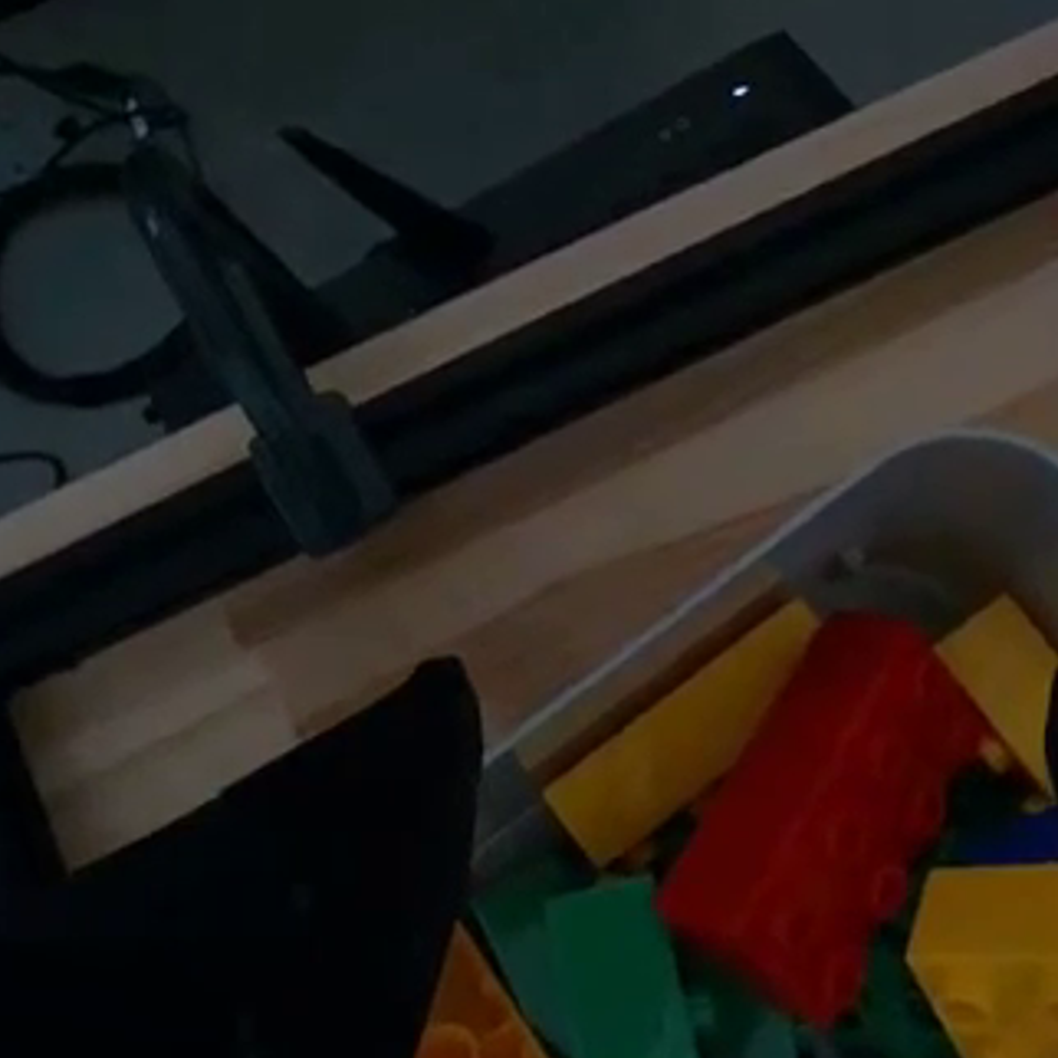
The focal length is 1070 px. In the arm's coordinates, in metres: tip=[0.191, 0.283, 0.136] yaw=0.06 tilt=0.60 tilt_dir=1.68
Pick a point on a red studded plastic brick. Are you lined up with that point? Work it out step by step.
Red studded plastic brick: at (790, 875)
Spot straight below the gripper: (761, 758)
Gap right in the picture ~ 0.004 m
Gap up in the picture ~ -0.018 m
Picture right, in the arm's axes = (cos(yaw), sin(yaw)) = (cos(0.06), sin(0.06)) = (0.998, 0.060)
Picture up, in the arm's axes = (-sin(yaw), cos(yaw)) = (-0.060, 0.998)
Move = gap right * picture right + gap up * picture up = 0.004 * (0.998, 0.060) + (-0.018) * (-0.060, 0.998) = (0.005, -0.018) m
Goal = tip + move = (0.191, 0.283) + (0.005, -0.018) = (0.196, 0.265) m
Distance to move = sqrt(0.005**2 + (-0.018)**2) = 0.019 m
Lined up (within 0.02 m)? 0.019 < 0.02, so yes
